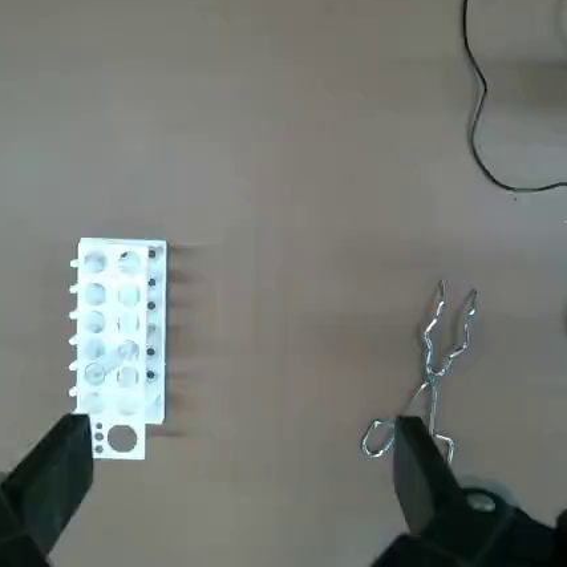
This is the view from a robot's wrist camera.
Query: how far away is the white test-tube rack from the camera in this shot
(A) 51.8 centimetres (B) 29.1 centimetres
Result: (A)
Query: Estimate the physical length of the white test-tube rack from the picture.
(A) 46.2 centimetres (B) 22.5 centimetres (C) 32.3 centimetres
Result: (B)
